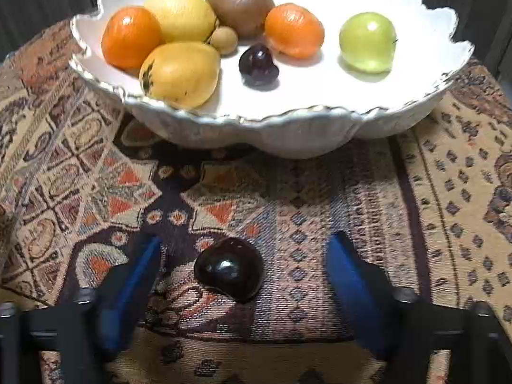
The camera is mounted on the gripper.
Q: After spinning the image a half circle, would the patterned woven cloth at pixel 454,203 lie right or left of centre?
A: left
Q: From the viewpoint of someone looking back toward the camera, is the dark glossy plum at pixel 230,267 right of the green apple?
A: yes
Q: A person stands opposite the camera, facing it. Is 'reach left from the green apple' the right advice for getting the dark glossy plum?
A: no
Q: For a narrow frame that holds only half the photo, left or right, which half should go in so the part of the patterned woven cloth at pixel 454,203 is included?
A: right
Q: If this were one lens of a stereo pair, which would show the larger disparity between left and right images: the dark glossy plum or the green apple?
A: the dark glossy plum
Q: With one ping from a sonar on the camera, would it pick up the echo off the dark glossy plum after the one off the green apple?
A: no
